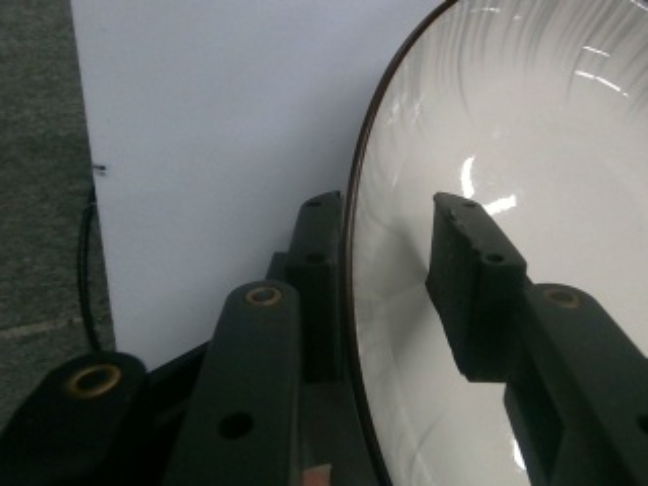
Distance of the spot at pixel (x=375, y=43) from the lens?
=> Roughly 12.6 centimeters.
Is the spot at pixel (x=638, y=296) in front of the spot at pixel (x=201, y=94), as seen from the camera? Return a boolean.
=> False
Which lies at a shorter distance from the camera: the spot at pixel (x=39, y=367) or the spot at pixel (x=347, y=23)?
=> The spot at pixel (x=347, y=23).
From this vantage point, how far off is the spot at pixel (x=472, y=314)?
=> Roughly 7.4 centimeters.
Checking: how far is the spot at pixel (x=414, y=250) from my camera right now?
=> Roughly 10.3 centimeters.
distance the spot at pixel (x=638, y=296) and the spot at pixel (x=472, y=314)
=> Roughly 10.3 centimeters.
